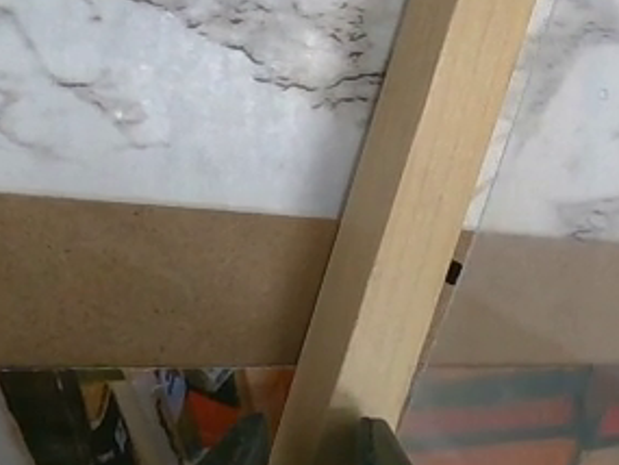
the camera and the surface at 35,448 more than 7cm apart? Format: JSON -> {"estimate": true}
the camera and the surface at 131,363 more than 35cm apart? Format: JSON -> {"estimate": false}
the camera and the surface at 483,46 more than 30cm apart? Format: JSON -> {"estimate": false}
the camera and the surface at 142,57 more than 30cm apart? Format: JSON -> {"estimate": false}
the camera and the surface at 261,392 more than 30cm apart? Format: JSON -> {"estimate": false}
the camera and the surface at 422,187 more than 10cm apart? Format: JSON -> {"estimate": true}
